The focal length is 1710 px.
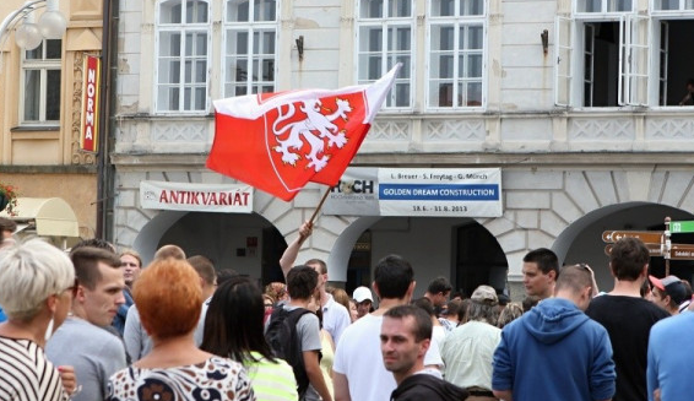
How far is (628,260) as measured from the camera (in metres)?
9.86

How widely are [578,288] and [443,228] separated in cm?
2039

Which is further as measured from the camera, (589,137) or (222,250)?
(222,250)

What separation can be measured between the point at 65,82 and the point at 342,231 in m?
5.66

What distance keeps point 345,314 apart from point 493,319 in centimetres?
212

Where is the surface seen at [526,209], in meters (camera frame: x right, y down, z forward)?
(2.87, 0.14, 27.29)

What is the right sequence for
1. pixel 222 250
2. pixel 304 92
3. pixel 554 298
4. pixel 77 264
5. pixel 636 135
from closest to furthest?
pixel 77 264, pixel 554 298, pixel 304 92, pixel 636 135, pixel 222 250

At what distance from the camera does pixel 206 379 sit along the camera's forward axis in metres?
6.29

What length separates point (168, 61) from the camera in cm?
2910

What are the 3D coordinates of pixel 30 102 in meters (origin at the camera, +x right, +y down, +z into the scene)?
(-5.64, -1.75, 30.29)

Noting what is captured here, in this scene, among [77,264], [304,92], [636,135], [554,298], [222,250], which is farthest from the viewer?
[222,250]

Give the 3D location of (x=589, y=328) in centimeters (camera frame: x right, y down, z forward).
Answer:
(131, 69, 925)

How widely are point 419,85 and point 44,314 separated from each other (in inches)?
854

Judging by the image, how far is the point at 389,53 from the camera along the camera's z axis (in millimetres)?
27889

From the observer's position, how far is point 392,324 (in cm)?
796

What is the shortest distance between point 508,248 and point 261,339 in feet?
65.1

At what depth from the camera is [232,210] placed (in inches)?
1136

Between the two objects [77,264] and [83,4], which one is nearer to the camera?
[77,264]

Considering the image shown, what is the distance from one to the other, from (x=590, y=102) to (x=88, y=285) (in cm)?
2091

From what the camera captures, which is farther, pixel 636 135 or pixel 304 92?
pixel 636 135

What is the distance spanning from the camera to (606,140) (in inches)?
1054

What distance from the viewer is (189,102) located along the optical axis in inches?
1143

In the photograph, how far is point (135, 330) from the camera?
30.9 ft
